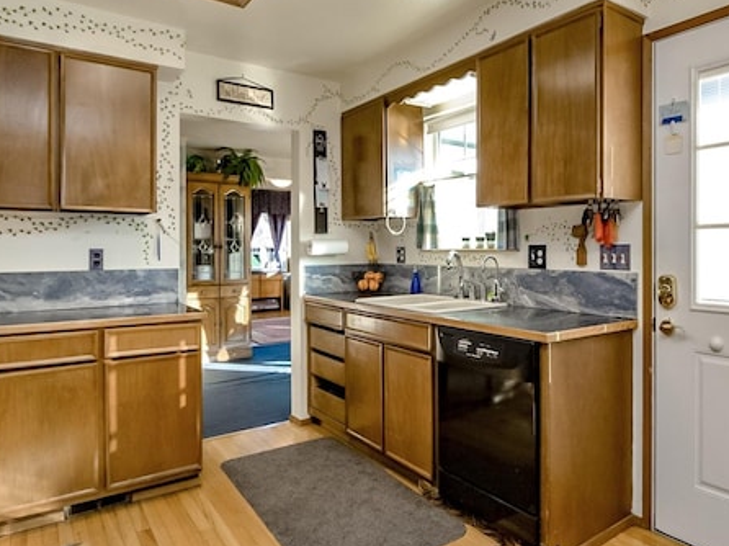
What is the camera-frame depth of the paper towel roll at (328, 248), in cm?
374.2
